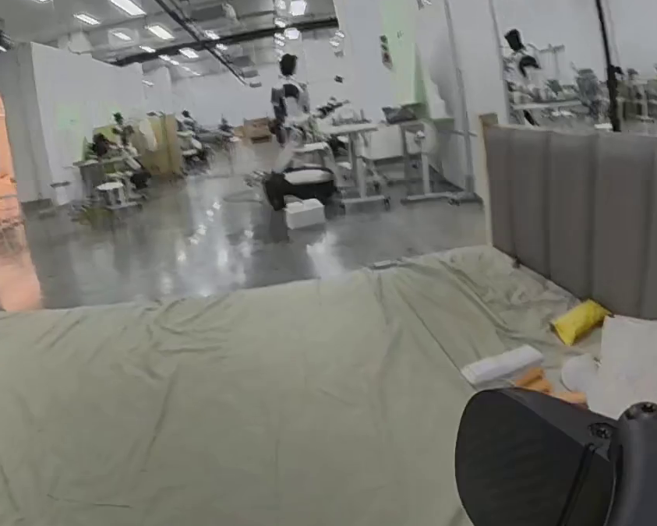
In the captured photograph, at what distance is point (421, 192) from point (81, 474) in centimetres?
406.7

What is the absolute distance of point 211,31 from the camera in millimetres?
7085

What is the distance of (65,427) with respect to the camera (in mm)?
677

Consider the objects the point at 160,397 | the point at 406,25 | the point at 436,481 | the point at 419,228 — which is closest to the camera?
the point at 436,481

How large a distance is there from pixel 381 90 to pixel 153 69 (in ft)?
13.47

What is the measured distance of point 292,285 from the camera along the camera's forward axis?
127.8cm

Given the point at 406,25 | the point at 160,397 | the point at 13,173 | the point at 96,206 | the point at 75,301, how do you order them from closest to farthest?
the point at 160,397, the point at 75,301, the point at 406,25, the point at 96,206, the point at 13,173

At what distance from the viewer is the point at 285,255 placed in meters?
3.18

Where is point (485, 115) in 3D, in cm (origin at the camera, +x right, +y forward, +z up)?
(47.4, 121.8, 40.4)

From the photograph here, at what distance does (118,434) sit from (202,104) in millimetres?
7333

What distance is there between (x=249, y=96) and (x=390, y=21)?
3.62 metres

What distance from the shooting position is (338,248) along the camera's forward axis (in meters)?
3.14

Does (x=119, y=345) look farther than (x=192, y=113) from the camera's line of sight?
No

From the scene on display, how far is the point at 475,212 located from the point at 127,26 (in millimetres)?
6774

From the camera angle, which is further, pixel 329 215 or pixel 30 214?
pixel 30 214

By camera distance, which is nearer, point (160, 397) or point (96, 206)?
point (160, 397)

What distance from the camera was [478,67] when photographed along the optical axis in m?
2.93

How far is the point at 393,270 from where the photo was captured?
1277 millimetres

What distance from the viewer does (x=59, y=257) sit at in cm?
377.1

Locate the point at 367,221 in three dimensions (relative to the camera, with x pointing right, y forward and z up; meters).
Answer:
(0.325, 3.672, 0.332)

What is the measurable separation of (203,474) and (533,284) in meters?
0.82

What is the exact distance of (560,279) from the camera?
3.144 ft

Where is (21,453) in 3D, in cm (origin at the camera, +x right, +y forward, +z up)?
(-49.0, 59.4, -35.5)
